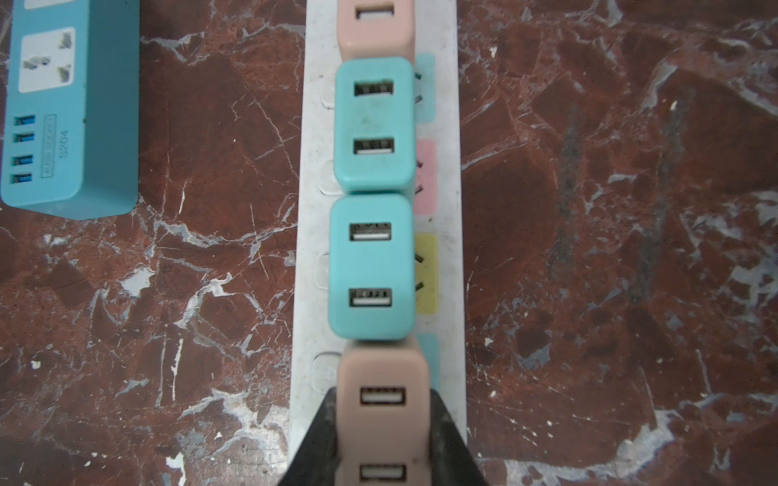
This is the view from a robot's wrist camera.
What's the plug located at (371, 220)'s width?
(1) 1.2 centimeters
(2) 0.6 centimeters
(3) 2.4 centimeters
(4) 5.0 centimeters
(3)
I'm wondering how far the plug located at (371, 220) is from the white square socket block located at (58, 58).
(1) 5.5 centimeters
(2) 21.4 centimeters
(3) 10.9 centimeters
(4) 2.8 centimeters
(2)
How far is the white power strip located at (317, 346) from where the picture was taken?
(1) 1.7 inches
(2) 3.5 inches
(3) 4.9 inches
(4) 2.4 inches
(3)
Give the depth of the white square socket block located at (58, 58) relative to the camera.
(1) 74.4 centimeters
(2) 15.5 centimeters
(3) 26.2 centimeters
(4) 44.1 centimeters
(2)
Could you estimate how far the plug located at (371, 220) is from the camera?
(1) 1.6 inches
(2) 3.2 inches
(2)
